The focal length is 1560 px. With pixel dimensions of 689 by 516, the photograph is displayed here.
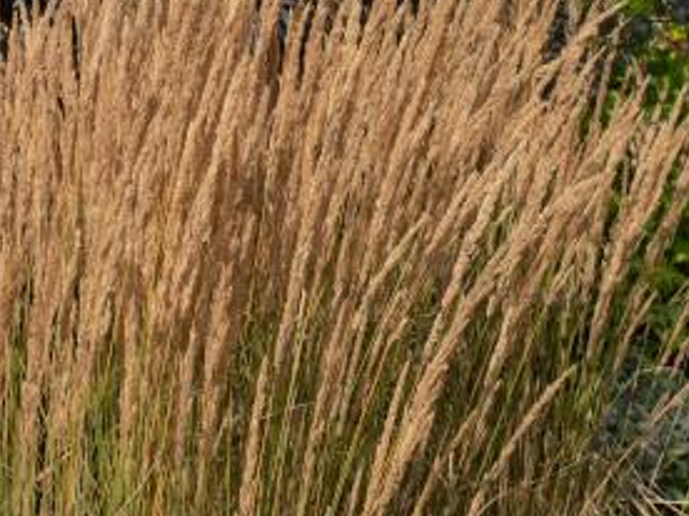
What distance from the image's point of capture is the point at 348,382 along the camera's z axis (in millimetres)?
2142

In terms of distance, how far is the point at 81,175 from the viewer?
2.13 meters

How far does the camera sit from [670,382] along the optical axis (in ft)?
10.0

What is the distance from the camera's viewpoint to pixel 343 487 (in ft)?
7.58

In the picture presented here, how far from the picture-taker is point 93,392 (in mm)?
2214

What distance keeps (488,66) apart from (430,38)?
0.35 meters

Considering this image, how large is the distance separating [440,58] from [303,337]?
0.69m

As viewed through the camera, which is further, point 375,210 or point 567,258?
point 567,258

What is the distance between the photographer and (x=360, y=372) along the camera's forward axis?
2313 mm

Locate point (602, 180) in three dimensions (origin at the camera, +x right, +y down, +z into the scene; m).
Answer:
(0.40, -0.12, 2.50)

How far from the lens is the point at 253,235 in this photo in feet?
7.07

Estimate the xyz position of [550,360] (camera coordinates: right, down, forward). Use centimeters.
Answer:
(37, 19, 291)

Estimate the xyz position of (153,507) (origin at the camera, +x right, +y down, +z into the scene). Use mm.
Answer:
(-252, 330, 2043)

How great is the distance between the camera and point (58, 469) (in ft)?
7.11

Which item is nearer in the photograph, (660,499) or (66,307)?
(66,307)

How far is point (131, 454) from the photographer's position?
81.5 inches

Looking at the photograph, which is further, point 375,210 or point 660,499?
point 660,499

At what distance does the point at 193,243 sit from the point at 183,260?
1.0 inches

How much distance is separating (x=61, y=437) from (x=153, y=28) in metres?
0.59

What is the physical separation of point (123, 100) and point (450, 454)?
71 centimetres

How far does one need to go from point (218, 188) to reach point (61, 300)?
0.25 m
